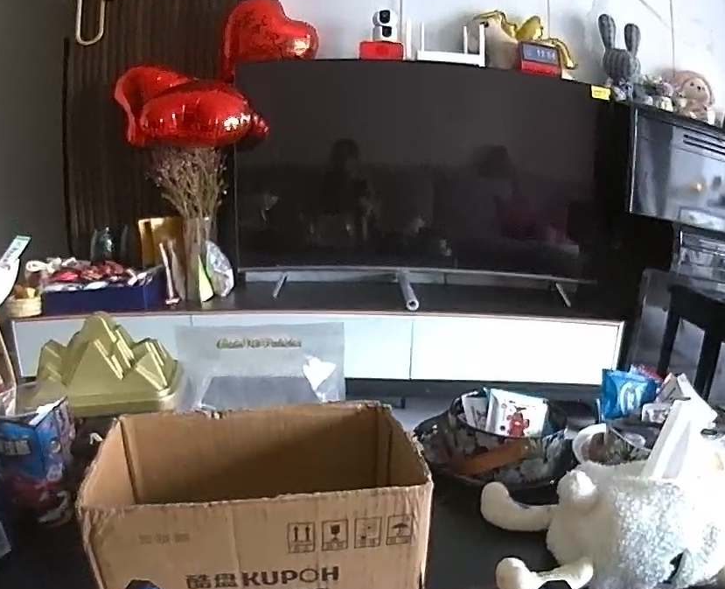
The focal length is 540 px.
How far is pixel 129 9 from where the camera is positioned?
5.482ft

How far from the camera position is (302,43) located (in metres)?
1.632

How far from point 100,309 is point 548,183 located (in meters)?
1.498

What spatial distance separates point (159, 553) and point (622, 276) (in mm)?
1678

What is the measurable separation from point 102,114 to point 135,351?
5.000ft

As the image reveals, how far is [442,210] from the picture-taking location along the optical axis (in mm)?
1774

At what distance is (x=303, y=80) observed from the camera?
1.649 m

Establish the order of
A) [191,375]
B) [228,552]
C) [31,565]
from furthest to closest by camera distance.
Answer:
[191,375]
[31,565]
[228,552]

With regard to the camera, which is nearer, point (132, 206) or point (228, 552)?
point (228, 552)

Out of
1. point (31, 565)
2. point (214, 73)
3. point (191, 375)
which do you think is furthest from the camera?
point (214, 73)

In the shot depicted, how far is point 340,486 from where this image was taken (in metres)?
0.466

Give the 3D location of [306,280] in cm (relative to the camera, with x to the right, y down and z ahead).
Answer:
(-19.1, -5.0, 185.9)

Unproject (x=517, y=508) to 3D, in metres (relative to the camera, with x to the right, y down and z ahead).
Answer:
(0.163, 0.213, 0.508)

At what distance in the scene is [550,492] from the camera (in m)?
0.556

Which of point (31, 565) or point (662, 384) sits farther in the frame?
point (662, 384)

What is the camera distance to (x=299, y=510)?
306 mm

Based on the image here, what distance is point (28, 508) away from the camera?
0.464 meters

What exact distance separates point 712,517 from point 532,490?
215 millimetres

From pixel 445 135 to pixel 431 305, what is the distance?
1.894 feet

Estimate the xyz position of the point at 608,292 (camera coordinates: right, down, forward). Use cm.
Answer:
(83.4, -4.2, 171.9)

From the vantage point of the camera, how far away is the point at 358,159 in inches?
67.96

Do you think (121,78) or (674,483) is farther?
(121,78)

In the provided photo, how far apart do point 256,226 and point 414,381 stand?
2.378 feet
